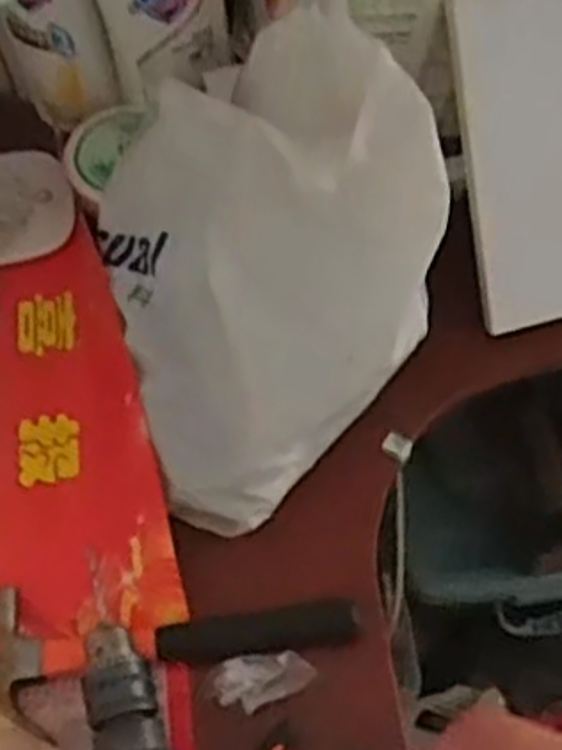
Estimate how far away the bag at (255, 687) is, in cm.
67.1
